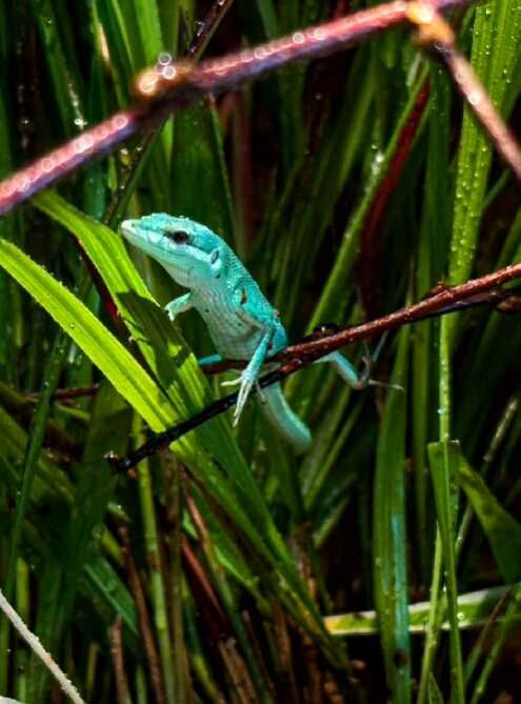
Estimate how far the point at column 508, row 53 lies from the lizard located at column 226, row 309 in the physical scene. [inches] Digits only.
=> 2.5
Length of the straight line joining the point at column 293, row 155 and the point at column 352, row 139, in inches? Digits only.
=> 0.6
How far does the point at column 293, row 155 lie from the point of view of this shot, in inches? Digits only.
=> 11.9
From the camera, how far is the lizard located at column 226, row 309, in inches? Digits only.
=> 10.3
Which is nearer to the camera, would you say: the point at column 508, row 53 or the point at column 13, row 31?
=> point at column 508, row 53
